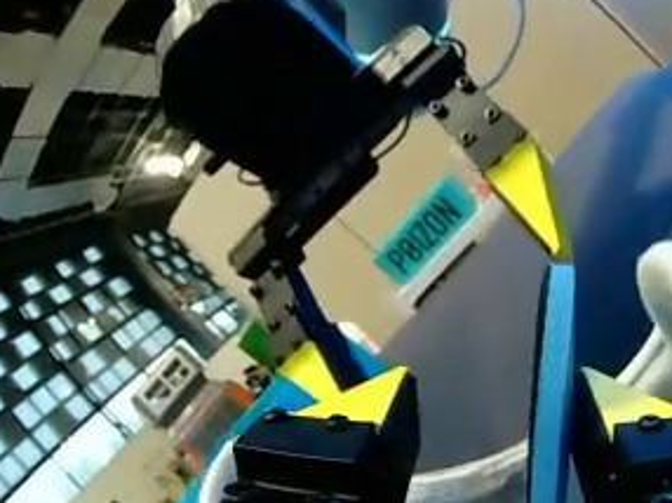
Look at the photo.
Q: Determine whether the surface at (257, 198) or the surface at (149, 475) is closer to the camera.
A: the surface at (257, 198)
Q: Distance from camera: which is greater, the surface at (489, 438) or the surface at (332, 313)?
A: the surface at (332, 313)
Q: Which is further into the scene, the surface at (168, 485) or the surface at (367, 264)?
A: the surface at (168, 485)
